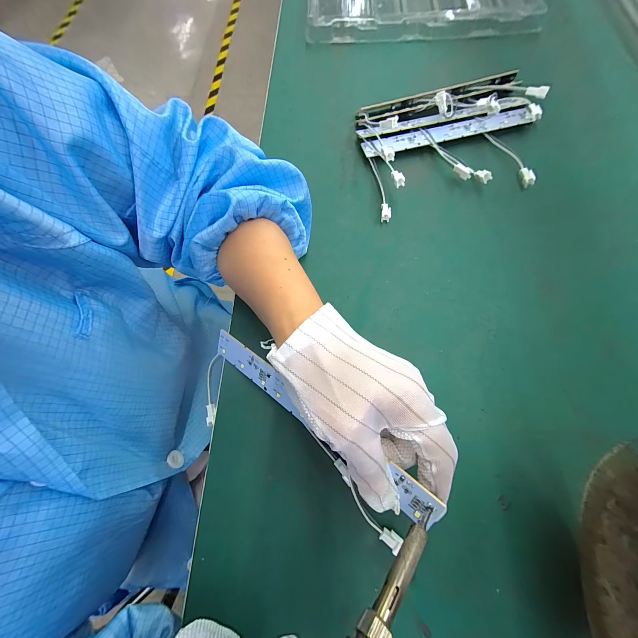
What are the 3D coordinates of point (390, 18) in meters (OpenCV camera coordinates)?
(0.100, -0.418, 0.374)

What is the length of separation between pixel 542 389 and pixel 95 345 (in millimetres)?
346

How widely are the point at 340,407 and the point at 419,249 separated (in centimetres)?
19.3

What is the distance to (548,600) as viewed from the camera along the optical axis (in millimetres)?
172

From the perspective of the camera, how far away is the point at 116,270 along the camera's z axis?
0.197 m

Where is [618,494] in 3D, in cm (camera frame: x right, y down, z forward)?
(17.1, 10.0, 15.4)

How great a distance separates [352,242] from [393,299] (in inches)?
2.87

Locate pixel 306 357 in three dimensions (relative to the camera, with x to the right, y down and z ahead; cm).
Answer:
(-0.7, 2.1, 14.8)

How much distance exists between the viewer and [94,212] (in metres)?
0.178

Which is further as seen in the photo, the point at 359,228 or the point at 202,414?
the point at 202,414

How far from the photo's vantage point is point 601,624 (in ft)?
0.515

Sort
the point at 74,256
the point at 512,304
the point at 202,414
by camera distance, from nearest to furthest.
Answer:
the point at 74,256, the point at 512,304, the point at 202,414

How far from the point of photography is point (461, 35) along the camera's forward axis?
36.6cm

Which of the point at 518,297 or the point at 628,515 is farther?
the point at 518,297

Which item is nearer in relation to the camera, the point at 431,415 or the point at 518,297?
the point at 431,415

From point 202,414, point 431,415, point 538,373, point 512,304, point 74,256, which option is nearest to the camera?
point 431,415

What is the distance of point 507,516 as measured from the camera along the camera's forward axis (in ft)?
0.620

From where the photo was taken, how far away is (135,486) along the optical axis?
0.225 m

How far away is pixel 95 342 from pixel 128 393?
0.052 metres

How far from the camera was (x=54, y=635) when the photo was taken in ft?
0.589

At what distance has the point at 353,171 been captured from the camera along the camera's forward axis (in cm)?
30.1

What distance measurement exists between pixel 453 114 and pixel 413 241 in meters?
0.168

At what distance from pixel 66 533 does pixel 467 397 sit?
298mm
